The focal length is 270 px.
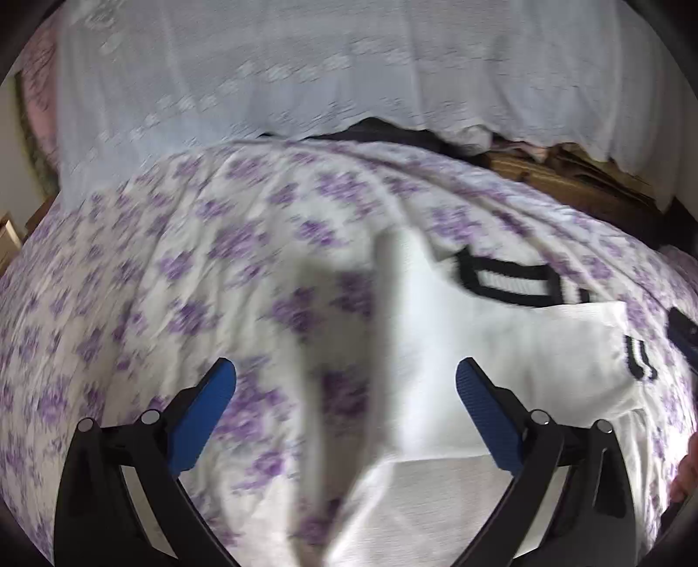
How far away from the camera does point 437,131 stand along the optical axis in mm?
448

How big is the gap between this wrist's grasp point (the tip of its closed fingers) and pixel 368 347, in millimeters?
76

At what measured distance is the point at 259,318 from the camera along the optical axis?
20.4cm

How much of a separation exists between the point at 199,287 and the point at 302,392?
14.4 cm

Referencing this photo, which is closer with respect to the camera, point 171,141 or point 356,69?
point 356,69

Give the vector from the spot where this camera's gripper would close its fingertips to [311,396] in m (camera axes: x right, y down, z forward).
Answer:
(-0.023, 0.041, 0.043)

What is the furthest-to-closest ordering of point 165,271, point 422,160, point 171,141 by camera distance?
point 171,141, point 422,160, point 165,271

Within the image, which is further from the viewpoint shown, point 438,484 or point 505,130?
point 505,130

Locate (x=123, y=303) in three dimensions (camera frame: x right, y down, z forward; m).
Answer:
(-0.238, 0.018, 0.214)

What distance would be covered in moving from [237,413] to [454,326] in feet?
0.564

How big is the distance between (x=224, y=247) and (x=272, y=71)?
395 mm

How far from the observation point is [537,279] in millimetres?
249

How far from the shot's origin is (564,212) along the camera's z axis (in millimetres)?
288

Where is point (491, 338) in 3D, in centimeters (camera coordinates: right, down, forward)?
(11.8, 4.2, 19.2)

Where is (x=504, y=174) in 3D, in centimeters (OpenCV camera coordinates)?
(32.7, -23.1, 44.5)

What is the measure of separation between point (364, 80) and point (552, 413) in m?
0.565

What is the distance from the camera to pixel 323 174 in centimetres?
34.5

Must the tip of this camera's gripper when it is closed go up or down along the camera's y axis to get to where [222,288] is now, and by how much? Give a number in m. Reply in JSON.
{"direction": "up", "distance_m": 0.033}

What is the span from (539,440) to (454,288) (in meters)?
0.182

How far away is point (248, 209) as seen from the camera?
298mm

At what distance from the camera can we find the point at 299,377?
0.178 m

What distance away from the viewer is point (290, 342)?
193mm

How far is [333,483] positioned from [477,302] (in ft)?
0.601

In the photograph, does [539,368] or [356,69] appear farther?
[356,69]

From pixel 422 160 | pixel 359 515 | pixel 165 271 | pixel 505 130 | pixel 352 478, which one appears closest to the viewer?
pixel 359 515

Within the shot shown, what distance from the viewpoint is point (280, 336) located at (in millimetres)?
194

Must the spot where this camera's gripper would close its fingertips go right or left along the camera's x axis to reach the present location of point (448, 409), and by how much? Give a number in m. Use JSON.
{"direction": "right", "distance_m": 0.066}
